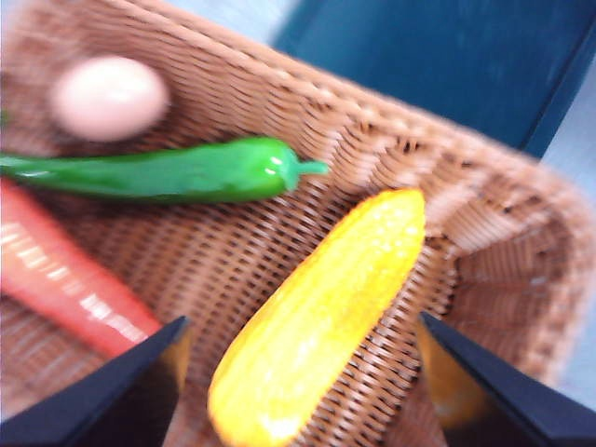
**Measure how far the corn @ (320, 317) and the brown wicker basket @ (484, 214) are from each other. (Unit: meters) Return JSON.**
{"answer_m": 0.087}

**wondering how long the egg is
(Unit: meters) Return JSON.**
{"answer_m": 0.069}

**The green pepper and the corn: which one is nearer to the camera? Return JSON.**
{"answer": "corn"}

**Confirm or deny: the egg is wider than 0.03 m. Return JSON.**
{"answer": true}

